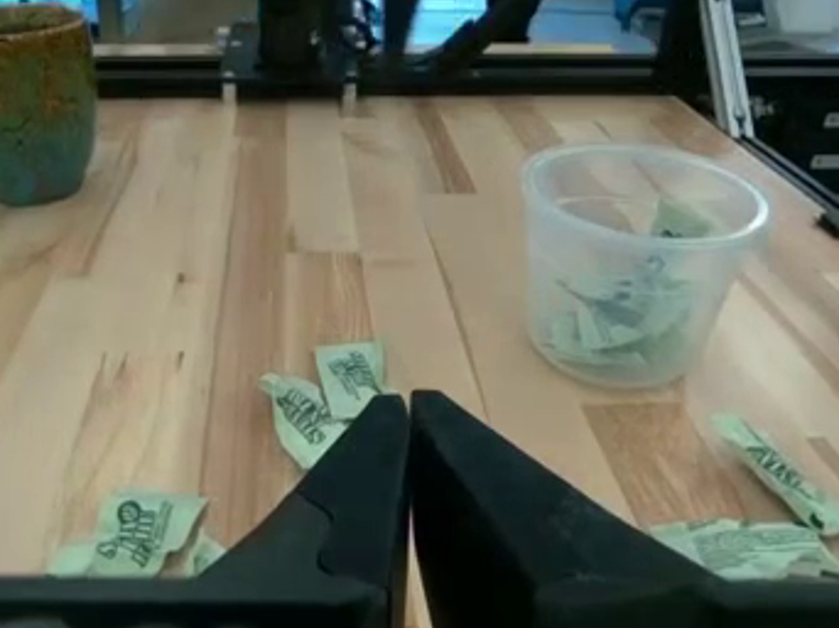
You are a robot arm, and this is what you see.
In the camera view, which way is the cup at (6, 52) from the green packet at (823, 513): left or right?

left

i'm wondering: would 73 centimeters forward leave the fingertips short of the cup at (6, 52)?

no

In this wrist-camera image, is the cup at (6, 52) closer to the camera than the green packet at (823, 513) or farther from it?

farther

To head to the cup at (6, 52), should the green packet at (823, 513) move down or up in the image?

up

